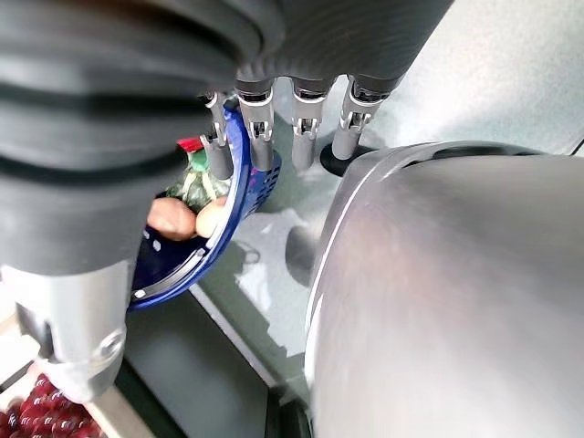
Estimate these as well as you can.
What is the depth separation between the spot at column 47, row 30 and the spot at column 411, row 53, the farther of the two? The spot at column 411, row 53 is farther by 2 inches.
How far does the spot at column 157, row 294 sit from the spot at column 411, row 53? About 16 inches apart.
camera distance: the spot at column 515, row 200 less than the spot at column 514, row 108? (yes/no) yes
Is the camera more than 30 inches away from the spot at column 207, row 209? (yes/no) no
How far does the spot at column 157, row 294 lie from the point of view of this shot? Estimated at 16 inches.
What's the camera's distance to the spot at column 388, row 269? Roughly 3 inches from the viewpoint.
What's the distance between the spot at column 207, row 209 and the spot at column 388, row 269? Close to 18 inches.
